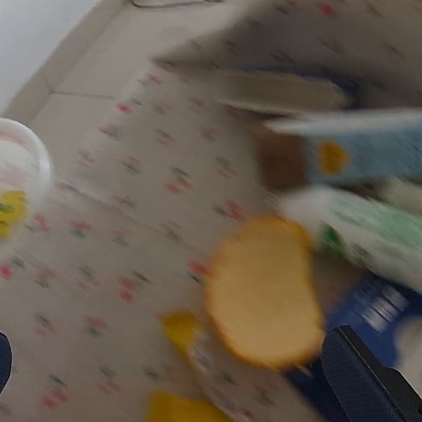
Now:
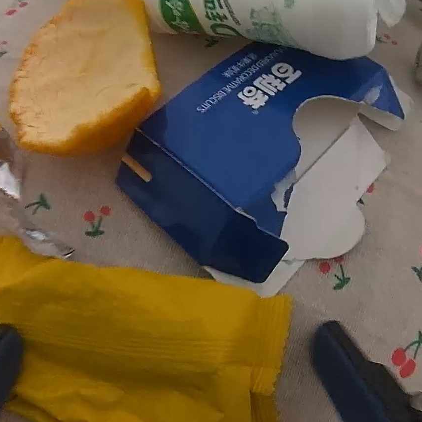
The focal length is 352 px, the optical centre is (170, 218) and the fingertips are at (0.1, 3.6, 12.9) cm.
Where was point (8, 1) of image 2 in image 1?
[167, 173]
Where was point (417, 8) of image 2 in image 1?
out of view
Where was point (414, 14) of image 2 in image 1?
out of view
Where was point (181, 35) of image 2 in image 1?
[326, 256]
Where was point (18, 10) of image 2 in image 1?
[181, 189]
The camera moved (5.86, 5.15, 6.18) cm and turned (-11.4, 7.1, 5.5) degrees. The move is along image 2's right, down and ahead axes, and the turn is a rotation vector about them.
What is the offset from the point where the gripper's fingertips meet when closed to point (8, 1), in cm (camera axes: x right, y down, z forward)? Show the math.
Match in image 1: (167, 173)
Lens distortion: too large to triangulate
Depth ≈ 15.7 cm
Right of the camera ≈ -9.2 cm
Down from the camera ≈ -12.4 cm
Offset = (right, down, depth) − fingertips = (-9.2, -12.4, 15.7) − (0.1, 3.6, 12.9) = (-9.3, -16.0, 2.8) cm
Between the fingers? no
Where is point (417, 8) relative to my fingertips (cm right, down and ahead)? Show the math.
Match in image 1: out of view, so can't triangulate
Depth ≈ 13.8 cm
Right of the camera ≈ 14.3 cm
Down from the camera ≈ -12.1 cm
Offset = (right, down, depth) − fingertips = (14.3, -12.1, 13.8) − (0.1, 3.6, 12.9) = (14.2, -15.7, 0.9) cm
Between the fingers? no
